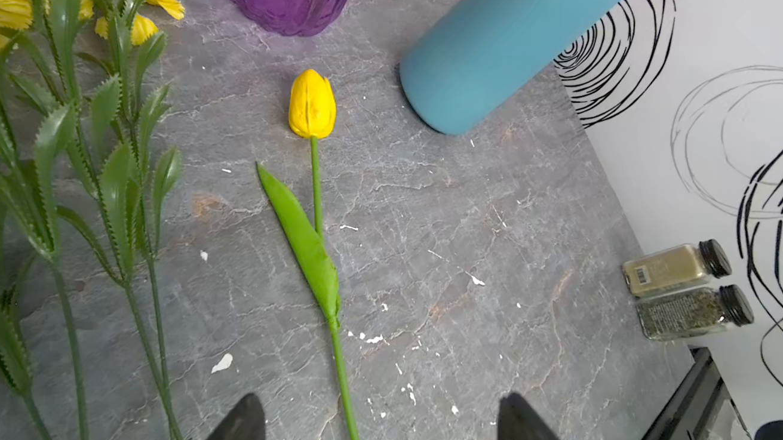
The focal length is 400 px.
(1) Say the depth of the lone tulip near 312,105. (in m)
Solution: 0.278 metres.
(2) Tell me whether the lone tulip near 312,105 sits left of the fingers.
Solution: Yes.
